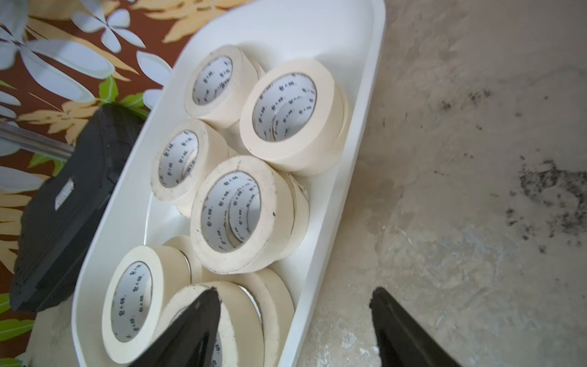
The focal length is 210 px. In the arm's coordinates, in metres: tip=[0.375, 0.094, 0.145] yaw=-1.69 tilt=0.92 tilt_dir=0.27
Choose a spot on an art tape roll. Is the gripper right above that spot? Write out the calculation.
Art tape roll: at (151, 273)
Spot straight below the gripper: (353, 282)
Offset right in the picture: about -0.222 m
Offset up in the picture: about 0.006 m
Picture right, in the arm's axes = (cos(yaw), sin(yaw)) = (cos(-1.69), sin(-1.69)) = (-0.119, -0.993)
Picture up, in the arm's axes = (-sin(yaw), cos(yaw)) = (0.993, -0.119)
Move = offset right * picture right + offset up * picture up = -0.222 * (-0.119, -0.993) + 0.006 * (0.993, -0.119) = (0.032, 0.220) m
New position = tip + move = (0.375, 0.094) + (0.032, 0.220) = (0.407, 0.314) m
Length of the move = sqrt(0.032^2 + 0.220^2) = 0.222 m
Lined up (within 0.02 m)? 0.222 >= 0.02, so no
